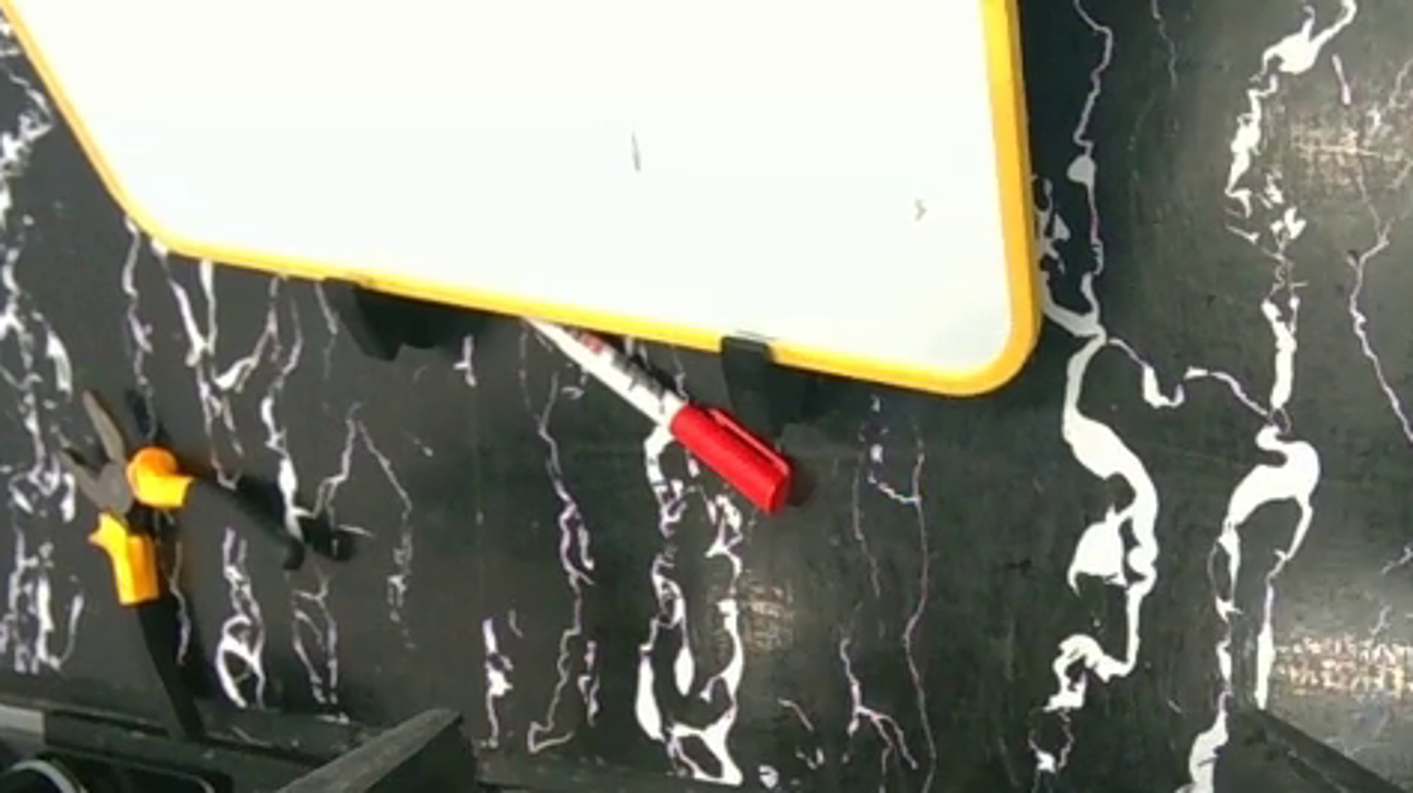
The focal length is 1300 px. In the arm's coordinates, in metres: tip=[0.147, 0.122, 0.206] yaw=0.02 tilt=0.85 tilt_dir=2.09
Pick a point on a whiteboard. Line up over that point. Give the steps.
Whiteboard: at (570, 79)
Going straight down, the gripper lands at: (1222, 536)
Gap right in the image ≈ -0.143 m
Gap up in the image ≈ 0.112 m
Image right, in the arm's axes = (cos(yaw), sin(yaw)) = (cos(0.02), sin(0.02)) = (1.000, 0.020)
Image up, in the arm's axes = (-sin(yaw), cos(yaw)) = (-0.020, 1.000)
Move = gap right · image right + gap up · image up = -0.143 · (1.000, 0.020) + 0.112 · (-0.020, 1.000) = (-0.145, 0.109) m
Goal = tip + move = (0.147, 0.122) + (-0.145, 0.109) = (0.002, 0.231) m
Length of the move = √((-0.145)² + 0.109²) = 0.181 m
Lined up before the move (within 0.02 m)? 0.181 ≥ 0.02, so no
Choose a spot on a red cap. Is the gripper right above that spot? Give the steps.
Red cap: at (710, 433)
Going straight down, the gripper lands at: (1222, 536)
Gap right in the image ≈ -0.146 m
Gap up in the image ≈ 0.024 m
Image right, in the arm's axes = (cos(yaw), sin(yaw)) = (cos(0.02), sin(0.02)) = (1.000, 0.020)
Image up, in the arm's axes = (-sin(yaw), cos(yaw)) = (-0.020, 1.000)
Move = gap right · image right + gap up · image up = -0.146 · (1.000, 0.020) + 0.024 · (-0.020, 1.000) = (-0.146, 0.021) m
Goal = tip + move = (0.147, 0.122) + (-0.146, 0.021) = (0.001, 0.143) m
Length of the move = √((-0.146)² + 0.021²) = 0.148 m
Lined up (within 0.02 m)? 0.148 ≥ 0.02, so no
